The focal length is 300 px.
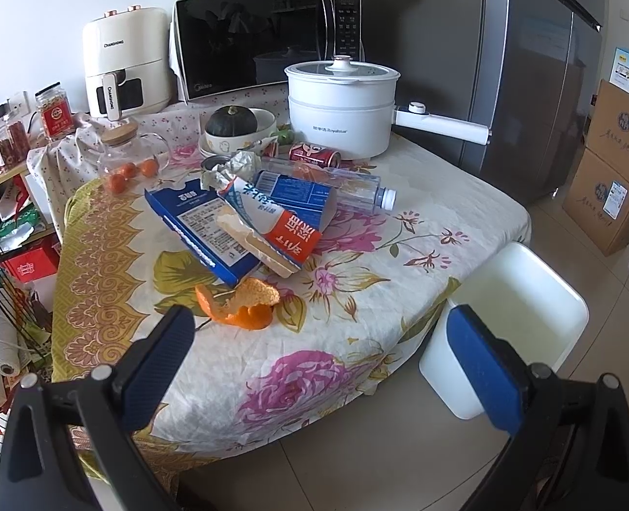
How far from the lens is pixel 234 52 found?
1.758 feet

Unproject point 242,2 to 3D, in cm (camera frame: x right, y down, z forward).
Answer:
(-15.9, -53.2, 45.5)

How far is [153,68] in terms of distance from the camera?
0.551 m

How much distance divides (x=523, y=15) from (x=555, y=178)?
2.674 feet

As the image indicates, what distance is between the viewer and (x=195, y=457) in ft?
0.940

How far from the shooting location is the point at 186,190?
0.370 meters

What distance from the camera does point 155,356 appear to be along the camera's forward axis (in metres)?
0.081

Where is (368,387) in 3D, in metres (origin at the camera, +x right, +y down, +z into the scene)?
(0.080, 0.202, 0.419)

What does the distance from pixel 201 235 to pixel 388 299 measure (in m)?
0.229

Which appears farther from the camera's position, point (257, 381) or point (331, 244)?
point (331, 244)

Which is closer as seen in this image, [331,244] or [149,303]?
[149,303]

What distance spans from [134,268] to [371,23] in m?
0.981

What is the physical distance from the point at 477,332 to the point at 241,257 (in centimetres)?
28.9

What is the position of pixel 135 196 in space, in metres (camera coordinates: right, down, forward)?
(-0.356, -0.108, 0.511)

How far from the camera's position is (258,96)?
0.655m

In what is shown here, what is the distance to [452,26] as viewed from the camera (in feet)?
1.663

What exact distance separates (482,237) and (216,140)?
50.0cm

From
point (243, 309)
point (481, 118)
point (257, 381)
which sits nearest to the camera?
point (257, 381)

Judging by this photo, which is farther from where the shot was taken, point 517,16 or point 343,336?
point 517,16

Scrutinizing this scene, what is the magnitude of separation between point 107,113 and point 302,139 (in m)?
0.473

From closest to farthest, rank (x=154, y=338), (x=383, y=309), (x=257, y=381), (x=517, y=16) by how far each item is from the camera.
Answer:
(x=154, y=338) < (x=257, y=381) < (x=383, y=309) < (x=517, y=16)

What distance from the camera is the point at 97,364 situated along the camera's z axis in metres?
0.264

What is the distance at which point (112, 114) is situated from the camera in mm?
518
